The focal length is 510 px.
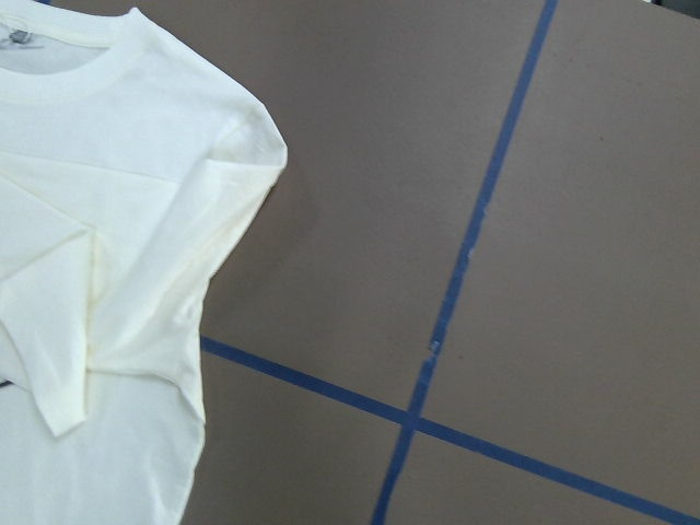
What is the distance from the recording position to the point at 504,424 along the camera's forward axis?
37.5 centimetres

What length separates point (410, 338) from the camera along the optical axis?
15.10 inches

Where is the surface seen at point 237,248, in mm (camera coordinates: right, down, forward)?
(-88, -9, 391)

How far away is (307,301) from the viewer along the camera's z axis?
1.266 ft

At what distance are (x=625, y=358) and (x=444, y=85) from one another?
10.15 inches

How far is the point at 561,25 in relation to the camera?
1.410 feet

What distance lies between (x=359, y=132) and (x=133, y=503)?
1.060ft

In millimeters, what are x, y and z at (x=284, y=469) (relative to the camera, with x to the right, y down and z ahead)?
(-48, 151, 365)

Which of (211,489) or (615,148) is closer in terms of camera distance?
(211,489)

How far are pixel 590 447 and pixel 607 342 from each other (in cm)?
7.9

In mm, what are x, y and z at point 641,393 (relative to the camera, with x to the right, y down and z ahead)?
(220, 100, 382)

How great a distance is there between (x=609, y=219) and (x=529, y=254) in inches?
2.84

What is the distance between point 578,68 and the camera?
42.4 cm

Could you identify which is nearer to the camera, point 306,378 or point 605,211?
point 306,378

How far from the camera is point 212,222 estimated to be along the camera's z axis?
35.8 cm

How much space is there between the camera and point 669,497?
37.0 centimetres

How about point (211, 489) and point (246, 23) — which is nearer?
point (211, 489)

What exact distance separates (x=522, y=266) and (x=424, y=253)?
77mm

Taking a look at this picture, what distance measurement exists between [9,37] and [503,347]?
46.9 centimetres

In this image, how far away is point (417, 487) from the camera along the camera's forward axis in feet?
1.201

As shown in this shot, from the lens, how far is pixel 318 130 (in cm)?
40.9
